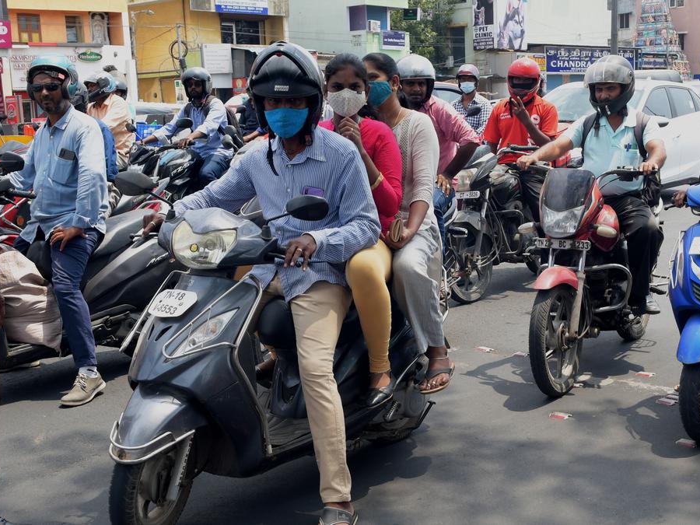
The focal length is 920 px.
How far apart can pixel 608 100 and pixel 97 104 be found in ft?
16.5

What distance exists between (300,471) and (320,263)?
1.14 m

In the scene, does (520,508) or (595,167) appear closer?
(520,508)

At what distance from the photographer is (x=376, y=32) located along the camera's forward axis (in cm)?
4746

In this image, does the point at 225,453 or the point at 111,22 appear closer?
the point at 225,453

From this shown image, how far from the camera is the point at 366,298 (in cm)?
373

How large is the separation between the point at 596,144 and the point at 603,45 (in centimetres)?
5877

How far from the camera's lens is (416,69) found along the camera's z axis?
6414mm

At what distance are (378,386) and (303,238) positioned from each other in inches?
32.3

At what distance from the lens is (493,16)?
5197 cm

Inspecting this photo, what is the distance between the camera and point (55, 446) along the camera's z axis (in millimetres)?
4721

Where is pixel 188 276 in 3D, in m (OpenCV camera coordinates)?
(-0.64, 0.06, 3.62)

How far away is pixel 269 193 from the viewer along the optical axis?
152 inches

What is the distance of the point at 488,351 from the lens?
630 centimetres

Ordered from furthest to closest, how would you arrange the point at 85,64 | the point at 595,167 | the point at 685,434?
the point at 85,64, the point at 595,167, the point at 685,434

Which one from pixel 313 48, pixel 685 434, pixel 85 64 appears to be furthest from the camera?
pixel 313 48

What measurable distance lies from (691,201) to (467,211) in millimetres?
3141

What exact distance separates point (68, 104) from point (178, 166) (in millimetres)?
3314

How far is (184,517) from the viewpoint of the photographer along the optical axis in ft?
12.5

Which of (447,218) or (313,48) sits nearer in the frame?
(447,218)

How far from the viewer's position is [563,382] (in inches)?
207

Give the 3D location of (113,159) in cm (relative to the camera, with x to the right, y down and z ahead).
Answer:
(-184, -80, 710)

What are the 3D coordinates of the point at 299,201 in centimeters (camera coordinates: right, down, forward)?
(-18, -23, 335)
